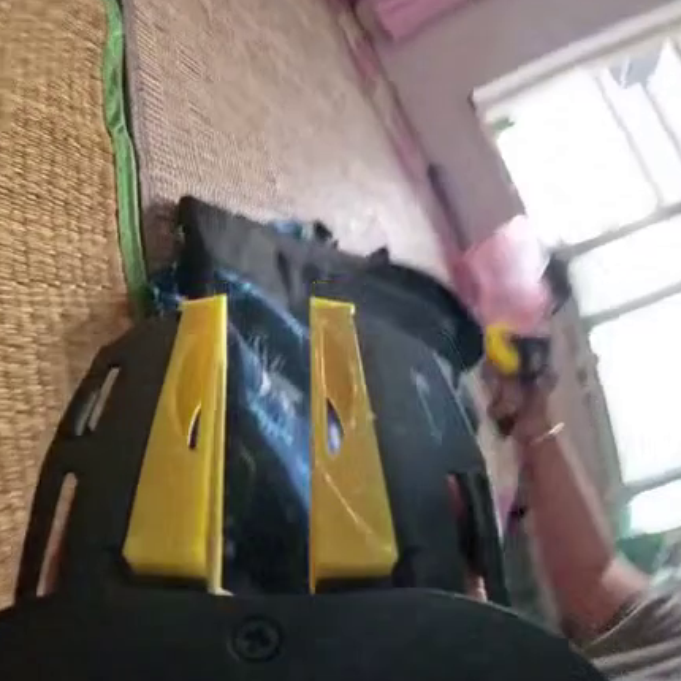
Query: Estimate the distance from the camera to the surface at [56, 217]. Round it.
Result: 24cm
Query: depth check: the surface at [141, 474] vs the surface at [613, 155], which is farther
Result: the surface at [613, 155]
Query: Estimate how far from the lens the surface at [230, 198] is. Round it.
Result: 44cm
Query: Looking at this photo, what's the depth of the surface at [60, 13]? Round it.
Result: 26cm
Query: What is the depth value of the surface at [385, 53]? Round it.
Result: 210cm
